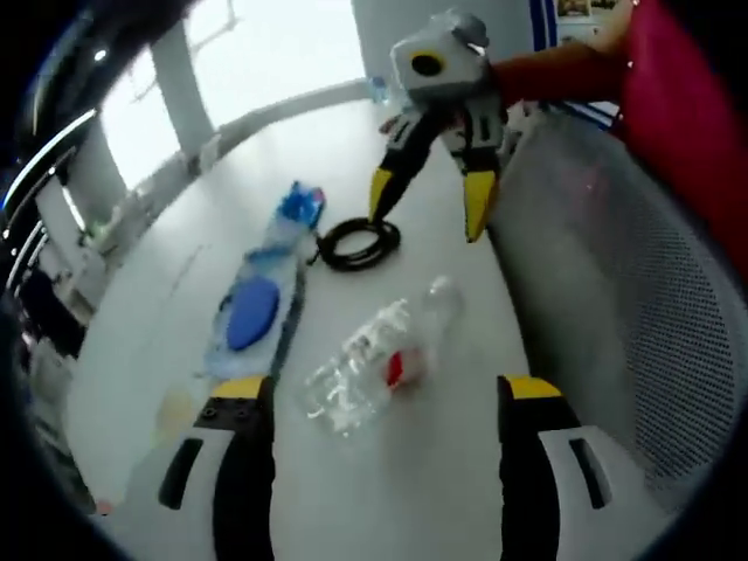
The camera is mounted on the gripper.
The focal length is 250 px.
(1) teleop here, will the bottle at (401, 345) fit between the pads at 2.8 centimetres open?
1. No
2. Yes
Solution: 1
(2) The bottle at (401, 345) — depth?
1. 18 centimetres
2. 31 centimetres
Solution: 1
